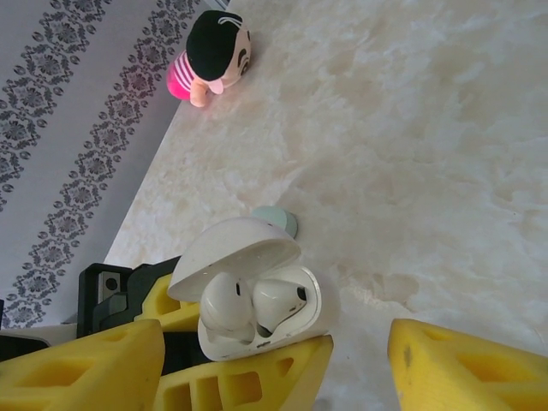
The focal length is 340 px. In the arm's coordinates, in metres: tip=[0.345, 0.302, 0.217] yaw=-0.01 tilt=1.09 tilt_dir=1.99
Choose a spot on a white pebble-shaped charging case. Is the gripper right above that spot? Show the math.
White pebble-shaped charging case: pixel (304, 324)
Going straight down, the gripper lands at: (287, 338)
Gap right in the image ≈ 0.006 m
Gap up in the image ≈ 0.003 m
Image right, in the arm's axes = (cos(yaw), sin(yaw)) = (cos(-0.01), sin(-0.01)) = (1.000, -0.010)
Image up, in the arm's axes = (-sin(yaw), cos(yaw)) = (0.010, 1.000)
Move = gap right * image right + gap up * image up = 0.006 * (1.000, -0.010) + 0.003 * (0.010, 1.000) = (0.006, 0.003) m
New position = tip + move = (0.345, 0.302) + (0.006, 0.003) = (0.351, 0.305) m
Length of the move = sqrt(0.006^2 + 0.003^2) = 0.007 m
Lined up (within 0.02 m)? 0.007 < 0.02, so yes
